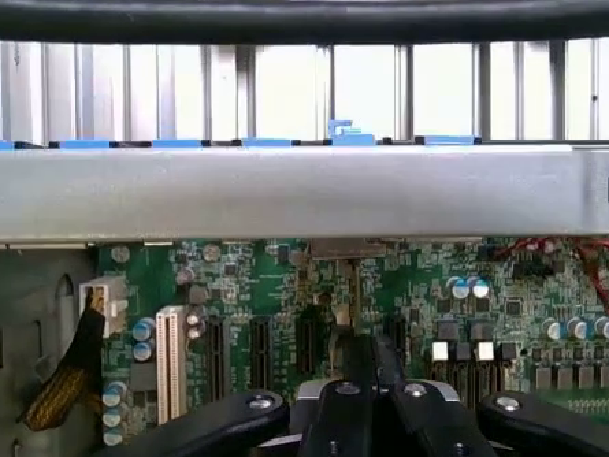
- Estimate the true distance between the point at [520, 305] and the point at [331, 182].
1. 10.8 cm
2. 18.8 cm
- 2
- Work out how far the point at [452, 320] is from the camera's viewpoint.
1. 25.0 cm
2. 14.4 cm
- 1
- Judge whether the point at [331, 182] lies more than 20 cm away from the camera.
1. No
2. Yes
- 1
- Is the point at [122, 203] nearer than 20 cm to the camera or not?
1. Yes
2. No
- 1
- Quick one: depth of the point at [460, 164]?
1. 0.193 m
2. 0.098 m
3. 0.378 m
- 2
